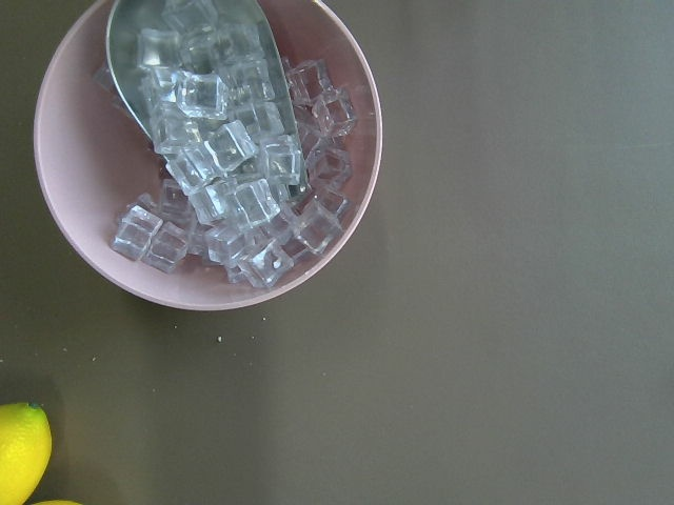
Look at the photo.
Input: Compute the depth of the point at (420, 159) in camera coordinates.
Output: Around 37 centimetres
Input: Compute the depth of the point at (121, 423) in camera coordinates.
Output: Around 37 centimetres
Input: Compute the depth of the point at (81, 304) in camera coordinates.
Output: Around 38 centimetres
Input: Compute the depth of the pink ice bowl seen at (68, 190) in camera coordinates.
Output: Around 29 centimetres
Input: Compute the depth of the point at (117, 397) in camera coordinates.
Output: Around 37 centimetres
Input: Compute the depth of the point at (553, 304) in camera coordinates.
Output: Around 37 centimetres
